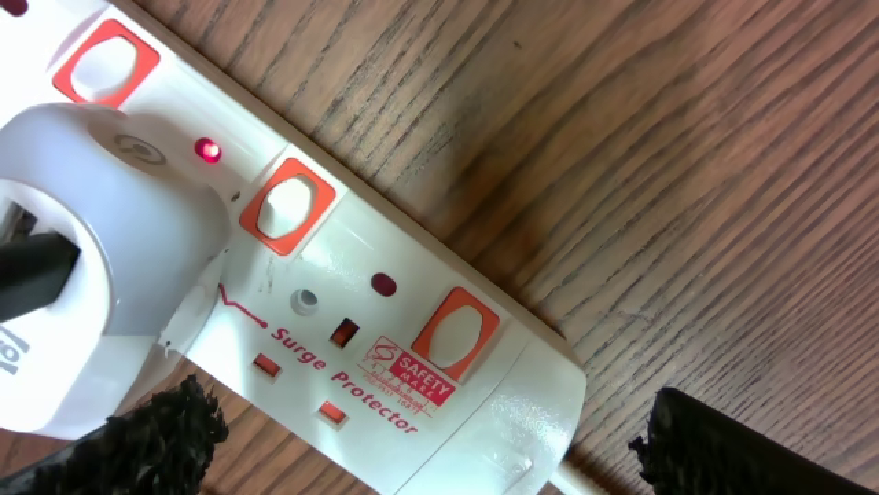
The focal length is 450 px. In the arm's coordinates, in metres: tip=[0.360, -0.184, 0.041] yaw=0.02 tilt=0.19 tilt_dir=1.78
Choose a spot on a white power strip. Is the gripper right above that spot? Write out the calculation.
White power strip: at (453, 371)
Where the gripper would land: (438, 356)
Offset right in the picture ≈ 0.004 m
Offset up in the picture ≈ -0.004 m
Picture right, in the arm's axes = (cos(yaw), sin(yaw)) = (cos(0.02), sin(0.02)) = (1.000, 0.020)
Picture up, in the arm's axes = (-sin(yaw), cos(yaw)) = (-0.020, 1.000)
Move = offset right * picture right + offset up * picture up = 0.004 * (1.000, 0.020) + (-0.004) * (-0.020, 1.000) = (0.004, -0.004) m
Target = tip + move = (0.360, -0.184) + (0.004, -0.004) = (0.364, -0.188) m
Length of the move = sqrt(0.004^2 + (-0.004)^2) = 0.006 m
Lined up (within 0.02 m)? 0.006 < 0.02, so yes
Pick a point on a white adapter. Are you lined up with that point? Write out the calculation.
White adapter: at (83, 303)
Where the gripper would land: (438, 356)
Offset right in the picture ≈ -0.065 m
Offset up in the picture ≈ 0.026 m
Picture right, in the arm's axes = (cos(yaw), sin(yaw)) = (cos(0.02), sin(0.02)) = (1.000, 0.020)
Picture up, in the arm's axes = (-sin(yaw), cos(yaw)) = (-0.020, 1.000)
Move = offset right * picture right + offset up * picture up = -0.065 * (1.000, 0.020) + 0.026 * (-0.020, 1.000) = (-0.066, 0.025) m
Target = tip + move = (0.360, -0.184) + (-0.066, 0.025) = (0.294, -0.159) m
Length of the move = sqrt((-0.066)^2 + 0.025^2) = 0.071 m
Lined up (within 0.02 m)? 0.071 >= 0.02, so no
